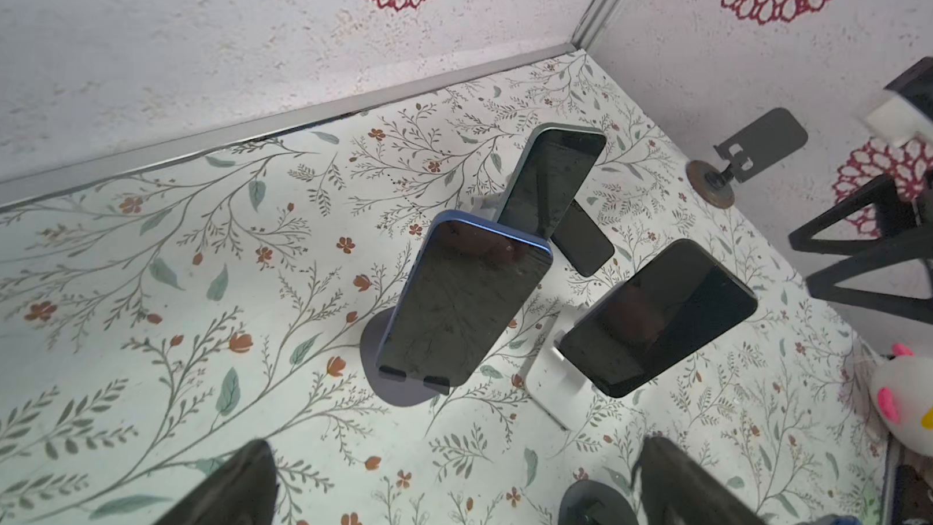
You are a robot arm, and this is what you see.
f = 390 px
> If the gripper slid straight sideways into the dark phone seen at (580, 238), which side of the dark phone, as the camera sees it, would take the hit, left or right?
Left.
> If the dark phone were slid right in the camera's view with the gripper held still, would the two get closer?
No.
